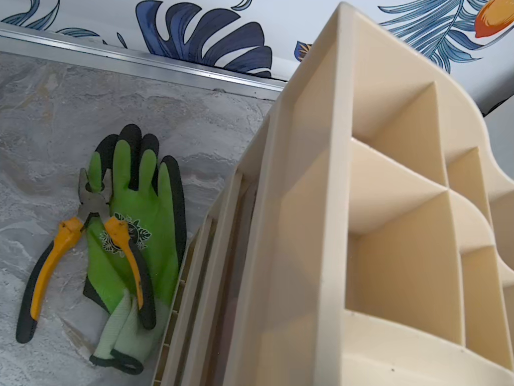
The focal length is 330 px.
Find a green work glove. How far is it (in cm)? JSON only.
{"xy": [149, 193], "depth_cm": 35.6}
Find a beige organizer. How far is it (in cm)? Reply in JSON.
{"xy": [348, 176], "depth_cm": 10.6}
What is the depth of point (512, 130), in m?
0.598
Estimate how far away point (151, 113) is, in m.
0.404
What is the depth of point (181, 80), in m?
0.446
